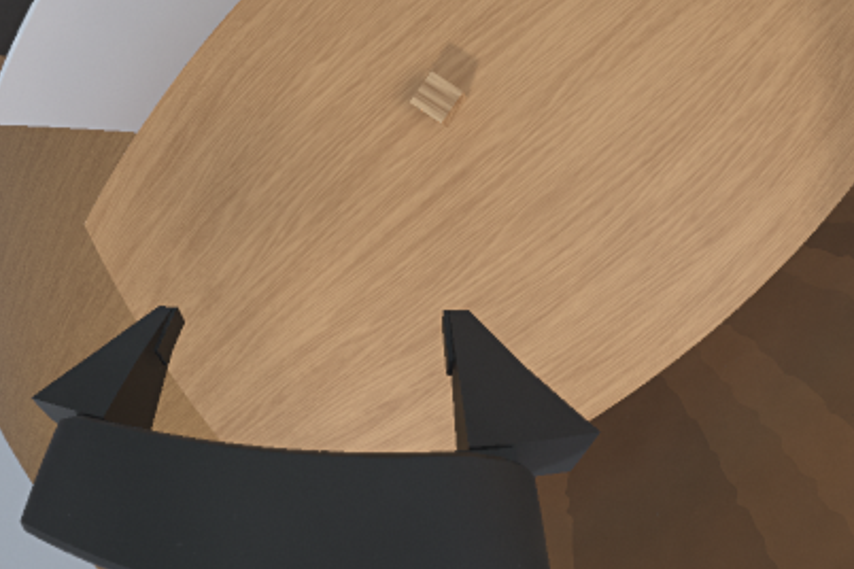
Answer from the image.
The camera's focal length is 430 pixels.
Query: Work out how far left or right the surface at (733, 221) is from the claw.
[a] 35 cm to the left
[b] 35 cm to the right
Result: [b] 35 cm to the right
Query: Along the gripper's pointing direction, how far is the fingertip plane from the block?
[a] 57 cm
[b] 26 cm
Result: [b] 26 cm
Query: The block: left or right of the hand?
[a] right
[b] left
Result: [a] right
Query: how far left or right do the fingers have to go to be in line with the surface at (740, 139)
[a] 36 cm to the right
[b] 36 cm to the left
Result: [a] 36 cm to the right
Query: Tell me which way, left or right, the TCP should go for the surface at (493, 94).
[a] left
[b] right
Result: [b] right
Query: How far must I push the gripper forward so the fingertips line up with the surface at (733, 221)?
[a] 10 cm
[b] 17 cm
Result: [b] 17 cm
Query: how far do I still have to push forward to be even with the surface at (740, 139)
[a] 12 cm
[b] 21 cm
Result: [b] 21 cm
